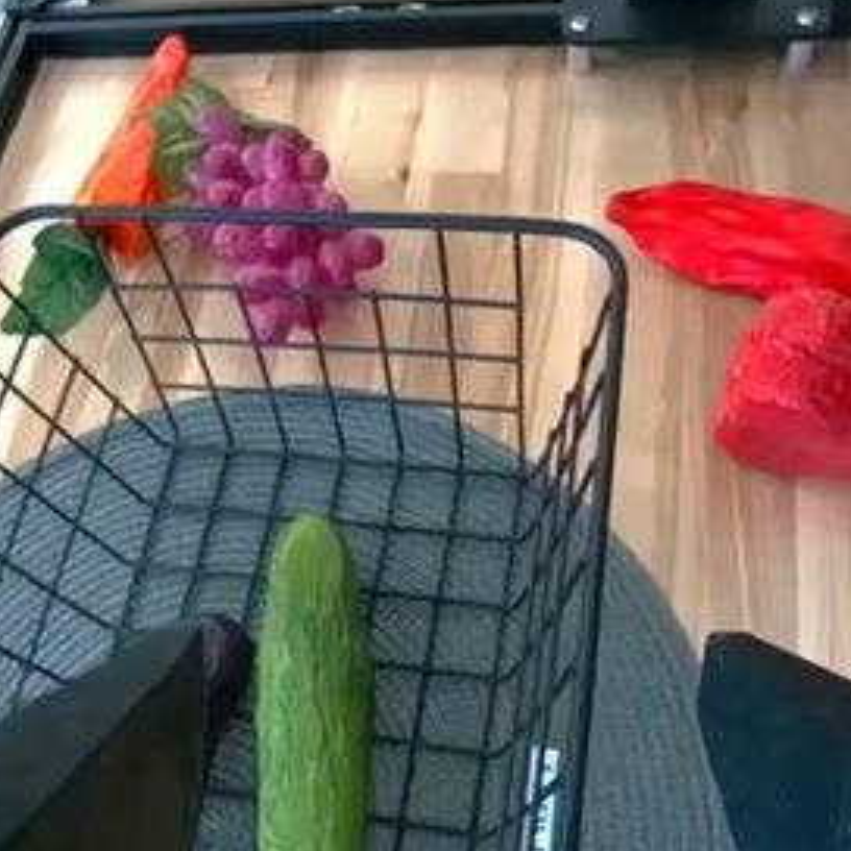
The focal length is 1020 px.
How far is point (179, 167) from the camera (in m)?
0.483
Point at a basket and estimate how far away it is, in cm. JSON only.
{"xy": [114, 448], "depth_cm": 44.7}
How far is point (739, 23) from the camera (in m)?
0.477
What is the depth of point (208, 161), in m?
0.461
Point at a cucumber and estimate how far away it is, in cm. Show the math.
Location: (317, 677)
Edges: (258, 754), (367, 754)
Span in the image = 367 − 258 = 109 px
True span ≈ 3.6 cm
Depth = focal length × true span ÷ span in the image = 1020 × 3.6 ÷ 109 = 33.7 cm
